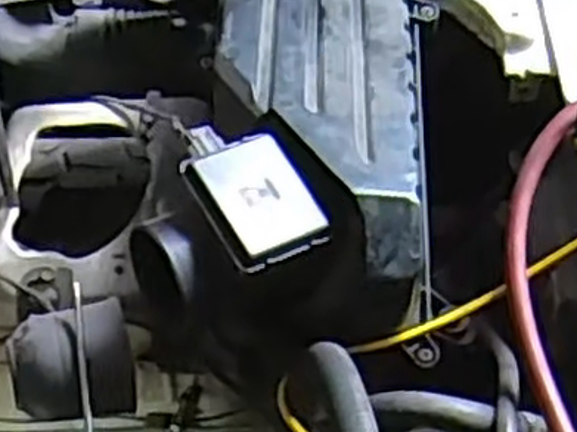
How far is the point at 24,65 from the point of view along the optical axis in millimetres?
823

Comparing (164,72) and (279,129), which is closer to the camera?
(279,129)

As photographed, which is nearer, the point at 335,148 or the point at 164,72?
the point at 335,148

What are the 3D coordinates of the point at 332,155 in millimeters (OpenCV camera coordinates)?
(26, -35, 591)

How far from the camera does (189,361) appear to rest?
715 millimetres

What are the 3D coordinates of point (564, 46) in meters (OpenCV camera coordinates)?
(0.204, -0.125, 0.755)

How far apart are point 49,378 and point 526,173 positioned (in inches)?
13.26

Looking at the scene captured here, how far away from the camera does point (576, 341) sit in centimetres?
73.7

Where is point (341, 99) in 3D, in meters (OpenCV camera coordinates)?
(0.033, -0.073, 0.635)

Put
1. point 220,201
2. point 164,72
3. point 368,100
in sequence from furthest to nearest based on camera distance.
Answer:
point 164,72 → point 368,100 → point 220,201

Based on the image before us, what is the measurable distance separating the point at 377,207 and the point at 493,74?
0.775ft

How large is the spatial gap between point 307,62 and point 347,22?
2.24 inches

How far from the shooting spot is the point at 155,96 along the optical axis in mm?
775

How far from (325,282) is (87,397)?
17.2cm

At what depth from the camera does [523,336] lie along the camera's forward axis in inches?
24.60

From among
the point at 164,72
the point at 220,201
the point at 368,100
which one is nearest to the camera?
the point at 220,201

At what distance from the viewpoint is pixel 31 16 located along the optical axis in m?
0.842

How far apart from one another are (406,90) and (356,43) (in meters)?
0.055

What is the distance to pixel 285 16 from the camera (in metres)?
0.690

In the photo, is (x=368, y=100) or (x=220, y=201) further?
(x=368, y=100)

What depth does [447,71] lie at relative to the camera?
2.605ft

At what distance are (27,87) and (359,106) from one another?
32.4 cm

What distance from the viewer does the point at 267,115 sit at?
0.618 metres
